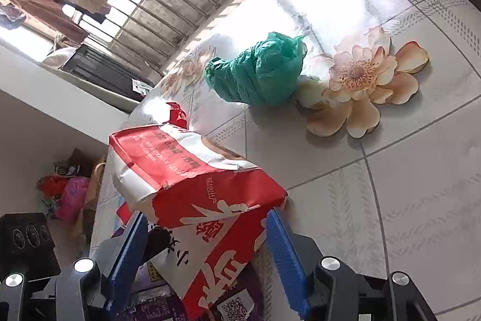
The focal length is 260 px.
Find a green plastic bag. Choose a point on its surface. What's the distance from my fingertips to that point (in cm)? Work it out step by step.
Where the fingertips would meet: pixel (207, 222), depth ≈ 12.9 cm
Green plastic bag: pixel (257, 70), depth ≈ 19.4 cm
Ahead = object depth − fingertip depth = 19.4 − 12.9 = 6.5 cm
Right of the fingertips ≈ 4.1 cm
Down from the fingertips ≈ -10.2 cm
Total distance = √(ahead² + right² + down²) = √(6.5² + 4.1² + (-10.2)²) = 12.8 cm
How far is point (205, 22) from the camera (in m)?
2.167
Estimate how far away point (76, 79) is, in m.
1.421
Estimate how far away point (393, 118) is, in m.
0.123
